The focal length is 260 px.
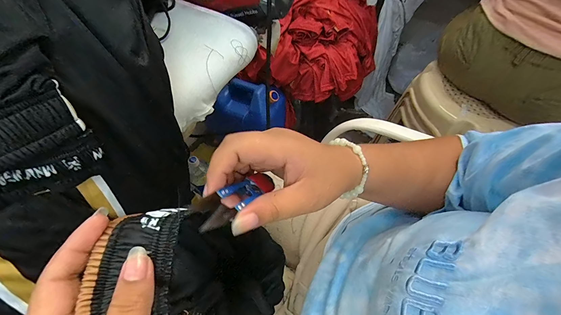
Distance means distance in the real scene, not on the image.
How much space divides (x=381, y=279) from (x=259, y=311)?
15.3cm

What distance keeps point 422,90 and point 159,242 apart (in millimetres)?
749

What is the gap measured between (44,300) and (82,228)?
0.040 metres

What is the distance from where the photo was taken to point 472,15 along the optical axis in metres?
0.617

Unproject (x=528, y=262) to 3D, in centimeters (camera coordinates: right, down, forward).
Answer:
(13.7, 5.8, 14.5)

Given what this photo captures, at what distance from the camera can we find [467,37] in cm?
65.4

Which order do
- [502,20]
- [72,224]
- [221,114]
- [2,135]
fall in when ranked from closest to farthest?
[2,135] < [72,224] < [502,20] < [221,114]

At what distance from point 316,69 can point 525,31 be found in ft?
1.612

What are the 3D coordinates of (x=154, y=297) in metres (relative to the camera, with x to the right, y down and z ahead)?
(-0.078, 0.086, 0.161)

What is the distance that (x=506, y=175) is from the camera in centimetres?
20.9

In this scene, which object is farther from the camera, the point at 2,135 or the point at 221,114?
the point at 221,114

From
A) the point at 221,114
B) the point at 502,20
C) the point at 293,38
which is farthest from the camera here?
the point at 221,114

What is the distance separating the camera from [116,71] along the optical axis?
0.280 m

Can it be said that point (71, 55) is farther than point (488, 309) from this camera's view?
Yes

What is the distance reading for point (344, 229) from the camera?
1.175ft

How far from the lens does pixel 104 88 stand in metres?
0.279

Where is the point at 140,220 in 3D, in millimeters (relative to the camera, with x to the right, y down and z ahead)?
(-96, 43, 179)

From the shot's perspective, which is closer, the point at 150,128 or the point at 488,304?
the point at 488,304

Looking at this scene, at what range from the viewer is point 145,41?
300 millimetres

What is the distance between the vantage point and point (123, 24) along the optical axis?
271 millimetres

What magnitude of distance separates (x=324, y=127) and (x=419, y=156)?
76.8cm

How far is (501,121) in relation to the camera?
0.631 m

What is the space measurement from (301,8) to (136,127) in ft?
2.331
